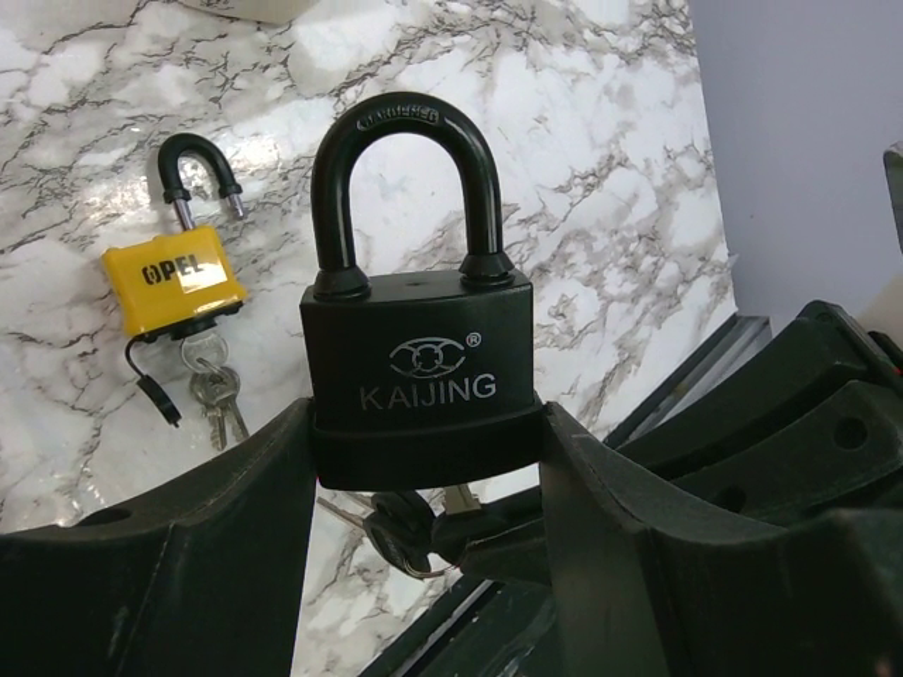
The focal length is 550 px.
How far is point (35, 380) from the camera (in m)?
0.213
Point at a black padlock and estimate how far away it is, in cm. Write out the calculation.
Location: (421, 356)
Edges: (399, 94), (431, 486)
Apparent span = sqrt((431 - 399)^2 + (486 - 94)^2) = 393 px
Physical span ≈ 8.7 cm
Distance = focal length * physical span / apparent span = 550 * 8.7 / 393 = 12.2 cm
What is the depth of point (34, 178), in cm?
20.9
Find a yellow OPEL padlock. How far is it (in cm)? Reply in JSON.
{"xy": [174, 282], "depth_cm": 21.8}
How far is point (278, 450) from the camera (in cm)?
10.7
